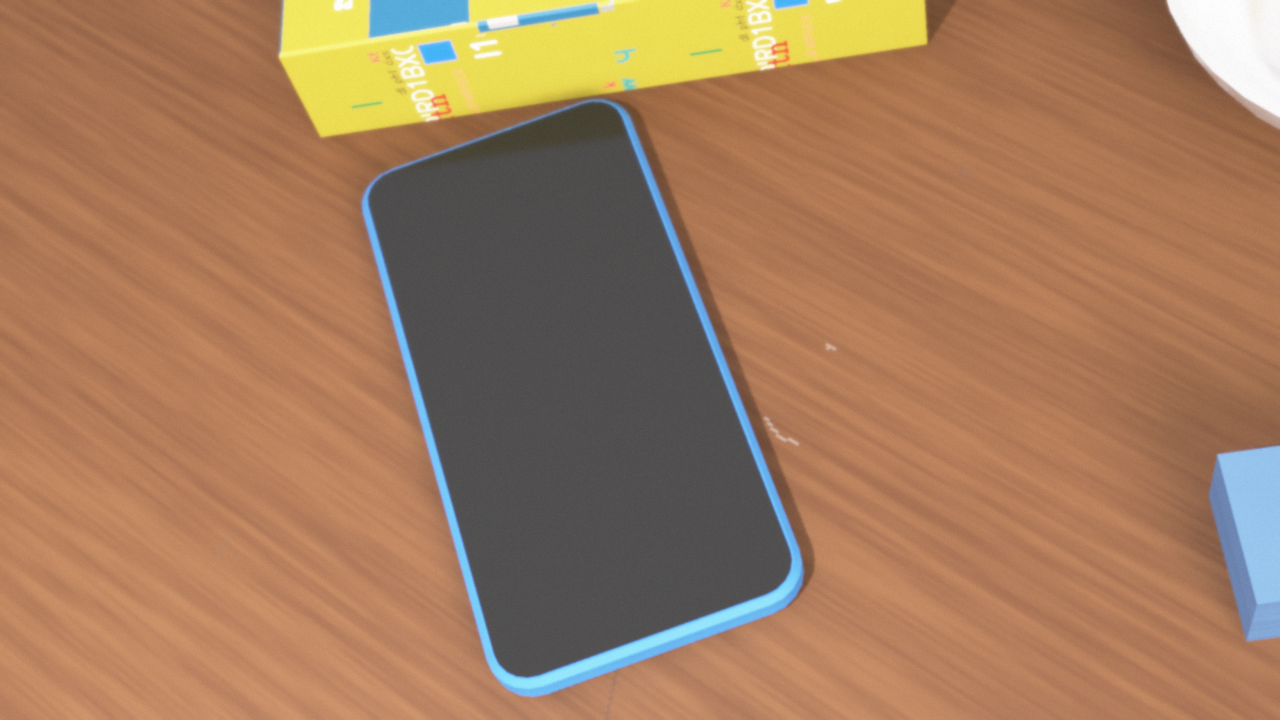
**Question:** What distance is the phone @ (575, 401) from the camera at? Roughly is fine.
**Answer:** 18 inches

**Question:** Range to the spot at pixel (422, 518)? Roughly is fine.
**Answer:** 18 inches

**Question:** Less than 10 inches from the camera: is that where the spot at pixel (457, 104) is? Return a boolean.
**Answer:** false

**Question:** How far do you reckon the spot at pixel (457, 104) is from the phone @ (575, 401)? Roughly is fine.
**Answer:** 4 inches

**Question:** Please report the distance between the lens and the spot at pixel (758, 605). Roughly is fine.
**Answer:** 16 inches

**Question:** I'd like the distance from the camera to the spot at pixel (457, 400). Roughly is fine.
**Answer:** 18 inches

**Question:** Give me the depth of the spot at pixel (1277, 298). Roughly is fine.
**Answer:** 17 inches

